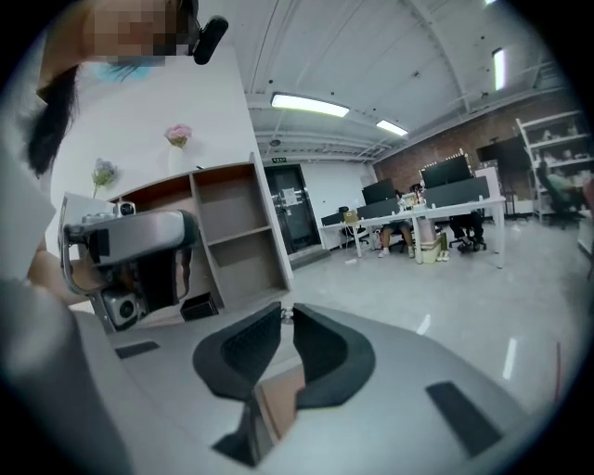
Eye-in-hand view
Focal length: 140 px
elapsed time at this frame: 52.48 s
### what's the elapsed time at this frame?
52.48 s

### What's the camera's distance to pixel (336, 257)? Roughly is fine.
10 feet.

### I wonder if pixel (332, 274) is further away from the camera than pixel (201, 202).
Yes.

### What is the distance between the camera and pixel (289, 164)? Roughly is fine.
11 feet.

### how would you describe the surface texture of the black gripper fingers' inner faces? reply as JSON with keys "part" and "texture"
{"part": "inner faces of gripper fingers", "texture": "fine ridged or grid-like"}

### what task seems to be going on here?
Someone seems to be holding a pair of hand-held grippers in an office, maybe to record a demo, but the exact task isn't clear.

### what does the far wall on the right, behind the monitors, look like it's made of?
reddish-brown brick

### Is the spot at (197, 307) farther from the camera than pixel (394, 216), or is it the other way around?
Pixel (394, 216).

